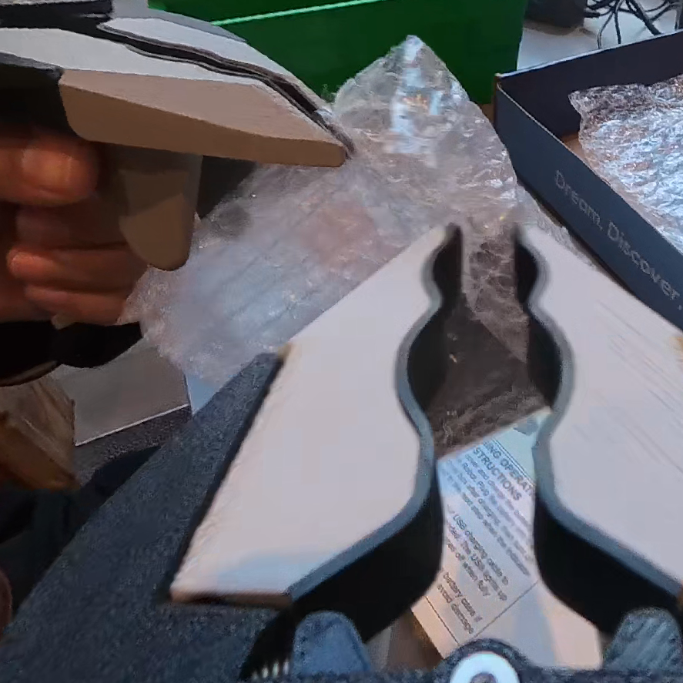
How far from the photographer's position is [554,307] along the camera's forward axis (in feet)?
0.33

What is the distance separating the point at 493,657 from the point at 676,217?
361 mm

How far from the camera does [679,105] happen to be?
0.41 metres

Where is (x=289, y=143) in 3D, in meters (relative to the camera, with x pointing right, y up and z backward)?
(-0.011, 0.047, -0.150)

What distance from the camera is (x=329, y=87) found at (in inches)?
18.31

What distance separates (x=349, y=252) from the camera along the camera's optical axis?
15.7 cm

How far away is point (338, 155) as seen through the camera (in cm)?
15.0

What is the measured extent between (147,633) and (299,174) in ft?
0.40

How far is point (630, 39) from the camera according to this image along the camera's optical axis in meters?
0.54

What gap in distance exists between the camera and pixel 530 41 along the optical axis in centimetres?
56.0

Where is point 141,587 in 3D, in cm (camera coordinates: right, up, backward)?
(-1.9, -2.4, -7.2)

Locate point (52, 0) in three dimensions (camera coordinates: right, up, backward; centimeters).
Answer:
(-8.2, 10.2, -20.0)

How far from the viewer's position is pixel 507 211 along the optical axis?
135 millimetres

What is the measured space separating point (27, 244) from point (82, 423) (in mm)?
1112

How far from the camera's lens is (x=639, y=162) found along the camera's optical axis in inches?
14.59
